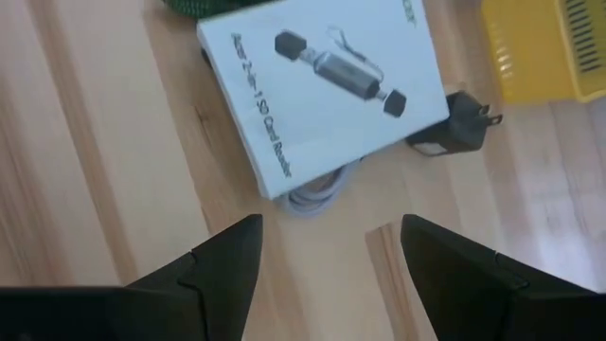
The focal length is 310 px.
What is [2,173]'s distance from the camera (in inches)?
5.03

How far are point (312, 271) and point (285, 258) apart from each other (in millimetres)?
20

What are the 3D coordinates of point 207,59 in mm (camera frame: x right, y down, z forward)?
(-51, -60, 162)

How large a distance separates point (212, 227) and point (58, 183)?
0.232 ft

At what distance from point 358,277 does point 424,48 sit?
0.465ft

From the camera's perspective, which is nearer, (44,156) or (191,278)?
(191,278)

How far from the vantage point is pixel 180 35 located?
16.1 cm

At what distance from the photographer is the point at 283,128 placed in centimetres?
14.6

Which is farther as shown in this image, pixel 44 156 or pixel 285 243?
pixel 285 243

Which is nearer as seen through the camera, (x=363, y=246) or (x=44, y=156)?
(x=44, y=156)

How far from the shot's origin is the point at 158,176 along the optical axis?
0.152 m

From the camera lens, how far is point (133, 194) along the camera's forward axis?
14.7 centimetres

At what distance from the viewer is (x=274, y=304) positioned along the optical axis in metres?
0.173

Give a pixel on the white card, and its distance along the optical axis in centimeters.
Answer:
(321,85), 14.9 centimeters

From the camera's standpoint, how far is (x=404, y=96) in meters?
0.168

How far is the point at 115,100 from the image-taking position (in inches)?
5.77

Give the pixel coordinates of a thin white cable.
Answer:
(317, 194)

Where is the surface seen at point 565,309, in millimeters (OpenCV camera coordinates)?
(41, 21, 47)

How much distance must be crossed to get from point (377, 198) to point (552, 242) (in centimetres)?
21.0
